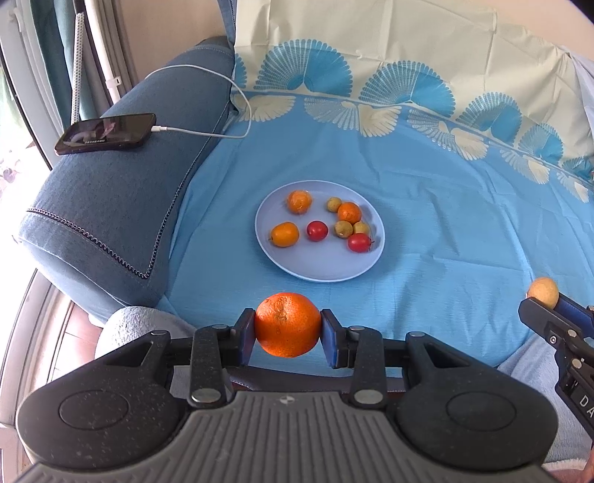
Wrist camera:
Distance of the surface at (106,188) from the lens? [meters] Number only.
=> 0.28
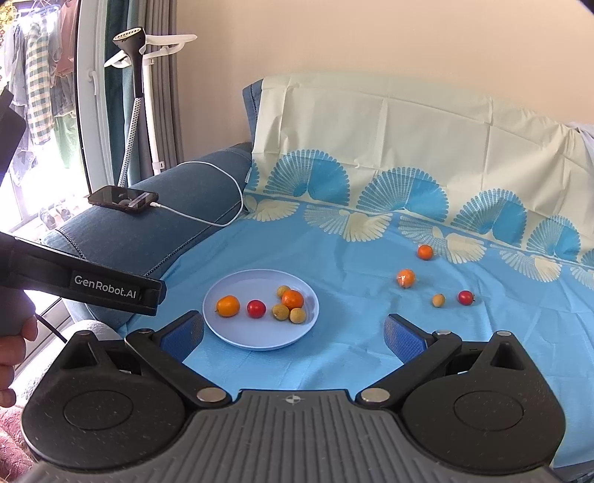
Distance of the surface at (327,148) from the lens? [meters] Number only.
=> 0.78
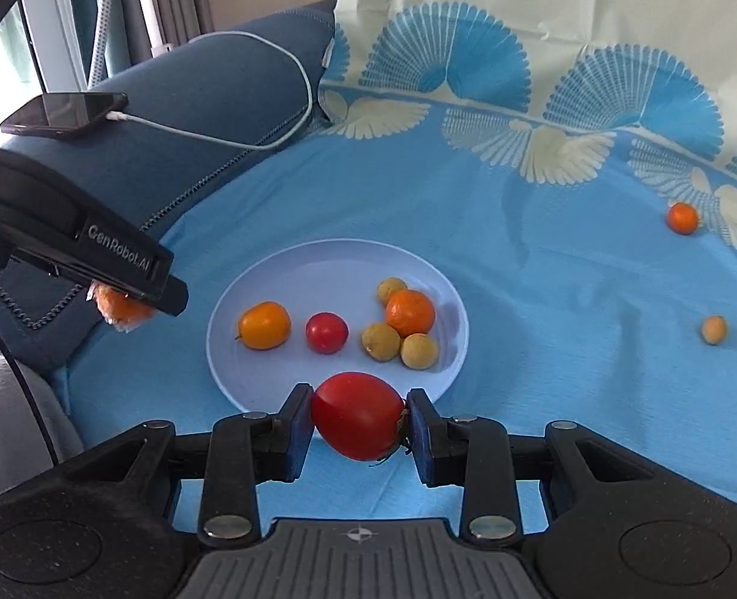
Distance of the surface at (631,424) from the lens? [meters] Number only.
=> 0.28
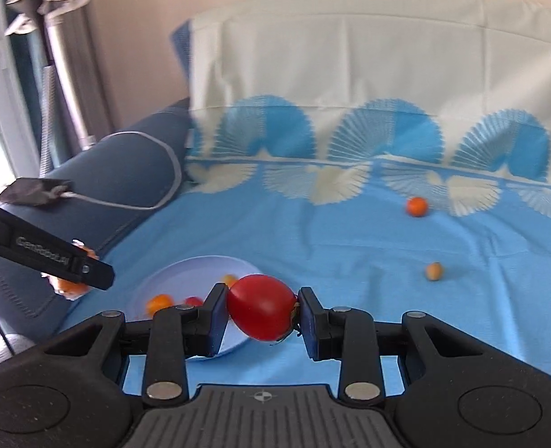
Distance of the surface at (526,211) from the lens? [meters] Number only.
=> 0.54
